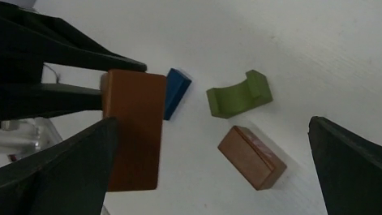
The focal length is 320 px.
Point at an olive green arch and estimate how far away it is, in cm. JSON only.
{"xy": [238, 95], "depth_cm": 33.8}
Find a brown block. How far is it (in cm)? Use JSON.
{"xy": [252, 156], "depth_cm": 29.5}
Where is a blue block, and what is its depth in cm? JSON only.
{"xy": [176, 91], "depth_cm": 38.6}
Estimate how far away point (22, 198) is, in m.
0.074
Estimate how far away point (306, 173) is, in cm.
29.6
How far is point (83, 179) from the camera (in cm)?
10.8
